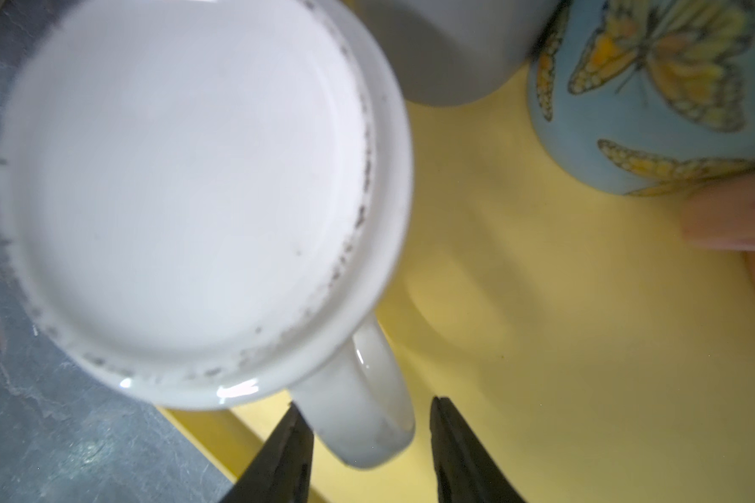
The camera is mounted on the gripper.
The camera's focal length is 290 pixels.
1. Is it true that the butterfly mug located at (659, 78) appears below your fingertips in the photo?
No.
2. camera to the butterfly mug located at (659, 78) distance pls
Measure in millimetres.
68 millimetres.
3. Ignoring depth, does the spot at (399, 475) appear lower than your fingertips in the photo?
Yes.
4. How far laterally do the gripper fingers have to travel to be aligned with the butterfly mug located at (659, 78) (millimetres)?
71 millimetres to the right.
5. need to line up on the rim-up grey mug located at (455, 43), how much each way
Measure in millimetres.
31 millimetres to the right and 103 millimetres up.
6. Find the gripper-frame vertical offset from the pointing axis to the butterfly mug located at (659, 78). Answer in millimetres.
91 millimetres up.
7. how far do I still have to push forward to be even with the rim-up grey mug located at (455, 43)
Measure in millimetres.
56 millimetres.
